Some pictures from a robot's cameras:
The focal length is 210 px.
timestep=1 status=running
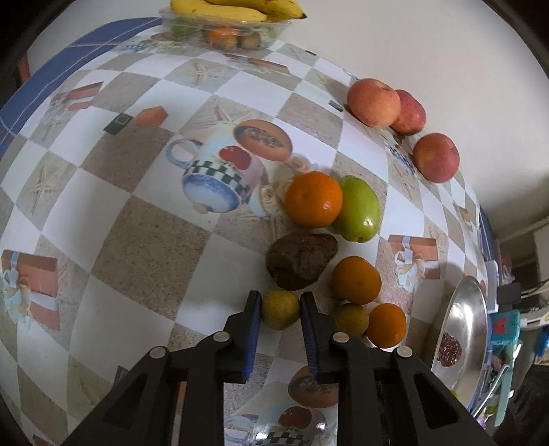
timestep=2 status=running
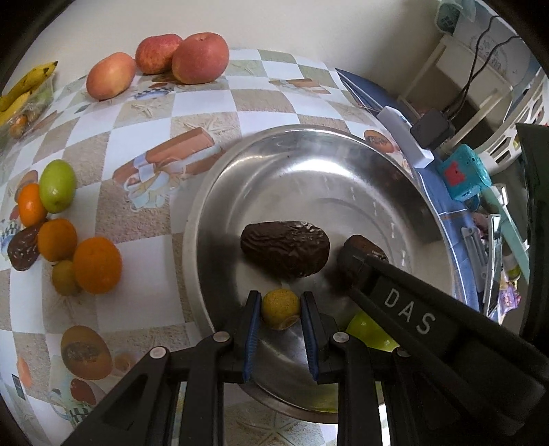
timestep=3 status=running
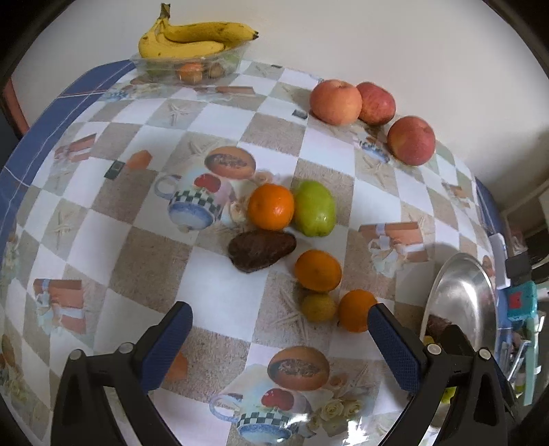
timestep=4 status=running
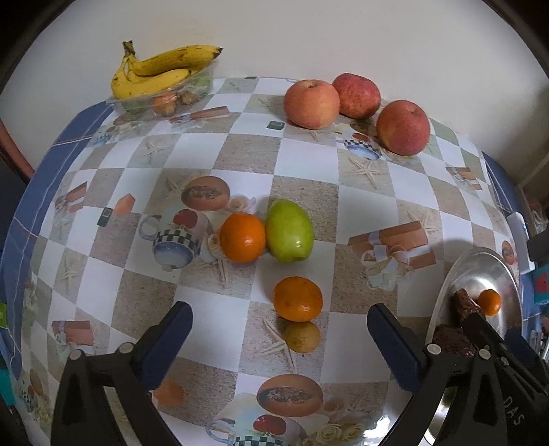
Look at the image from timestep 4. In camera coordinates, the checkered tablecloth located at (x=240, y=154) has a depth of 22 centimeters.
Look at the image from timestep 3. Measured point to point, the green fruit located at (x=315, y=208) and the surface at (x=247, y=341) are 12 centimeters apart.
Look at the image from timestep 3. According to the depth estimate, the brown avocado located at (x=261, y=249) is 15 centimeters from the camera.
